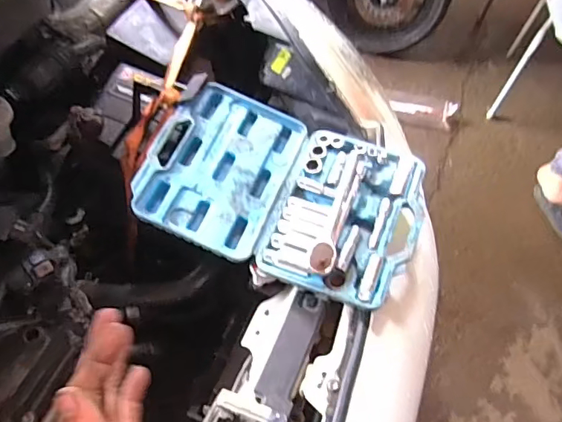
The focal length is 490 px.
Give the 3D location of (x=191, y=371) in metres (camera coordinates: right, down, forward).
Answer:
(-0.147, 0.264, 0.808)

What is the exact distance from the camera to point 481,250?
1.58 m

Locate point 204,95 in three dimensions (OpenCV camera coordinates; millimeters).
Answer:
(-116, -176, 748)

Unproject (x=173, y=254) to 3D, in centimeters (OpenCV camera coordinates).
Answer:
(-21.2, 8.6, 96.9)

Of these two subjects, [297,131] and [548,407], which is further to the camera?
[548,407]

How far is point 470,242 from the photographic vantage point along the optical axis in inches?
62.57

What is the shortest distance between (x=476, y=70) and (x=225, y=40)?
1422 mm

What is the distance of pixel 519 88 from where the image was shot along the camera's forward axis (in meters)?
1.98

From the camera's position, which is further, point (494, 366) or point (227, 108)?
point (494, 366)

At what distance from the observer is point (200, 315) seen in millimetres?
838

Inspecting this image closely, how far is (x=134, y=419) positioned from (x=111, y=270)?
0.60 metres

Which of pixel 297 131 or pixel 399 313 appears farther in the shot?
pixel 297 131

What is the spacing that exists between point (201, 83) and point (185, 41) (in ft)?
0.43

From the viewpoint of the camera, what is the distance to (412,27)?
1.94m

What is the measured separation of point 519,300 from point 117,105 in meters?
1.30

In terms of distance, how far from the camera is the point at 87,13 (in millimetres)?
868

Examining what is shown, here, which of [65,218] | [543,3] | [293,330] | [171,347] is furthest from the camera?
[543,3]

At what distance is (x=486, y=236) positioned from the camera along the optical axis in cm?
160.6

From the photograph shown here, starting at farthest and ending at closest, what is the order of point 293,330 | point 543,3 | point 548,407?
point 543,3, point 548,407, point 293,330

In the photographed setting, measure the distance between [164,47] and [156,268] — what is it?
0.41 meters

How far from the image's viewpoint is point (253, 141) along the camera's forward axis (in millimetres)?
734

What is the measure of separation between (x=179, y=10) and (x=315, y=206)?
0.46m

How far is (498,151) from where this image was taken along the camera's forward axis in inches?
70.69
